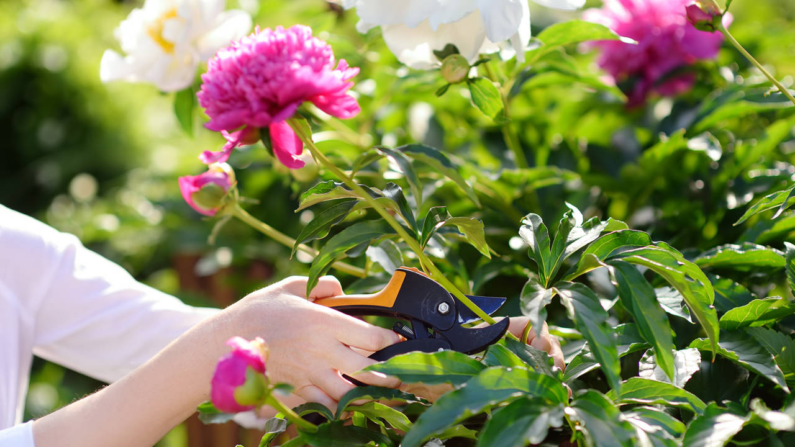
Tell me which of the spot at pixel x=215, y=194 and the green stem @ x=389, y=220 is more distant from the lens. The spot at pixel x=215, y=194.
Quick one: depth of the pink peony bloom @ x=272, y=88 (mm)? 815 millimeters.
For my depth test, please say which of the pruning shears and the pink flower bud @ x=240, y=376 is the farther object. The pruning shears.
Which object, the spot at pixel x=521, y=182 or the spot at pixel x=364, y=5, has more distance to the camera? The spot at pixel x=521, y=182.
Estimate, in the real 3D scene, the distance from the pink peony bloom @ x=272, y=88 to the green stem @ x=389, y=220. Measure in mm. 158 millimeters.
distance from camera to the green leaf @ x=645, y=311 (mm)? 794 millimeters.
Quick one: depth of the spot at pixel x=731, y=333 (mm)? 894 millimeters.
